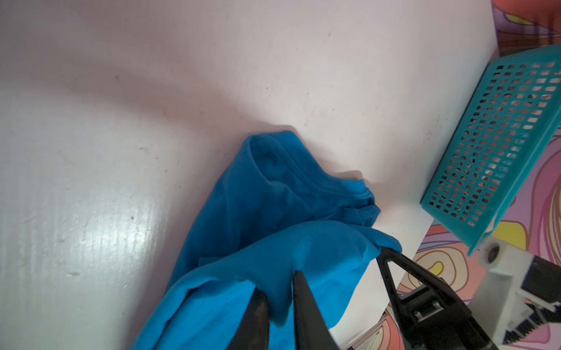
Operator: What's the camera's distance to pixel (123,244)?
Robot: 4.7 inches
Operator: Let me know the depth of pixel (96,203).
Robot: 4.1 inches
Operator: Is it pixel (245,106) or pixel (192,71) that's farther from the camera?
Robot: pixel (245,106)
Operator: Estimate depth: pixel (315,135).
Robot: 6.8 inches
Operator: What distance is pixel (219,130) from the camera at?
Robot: 4.9 inches
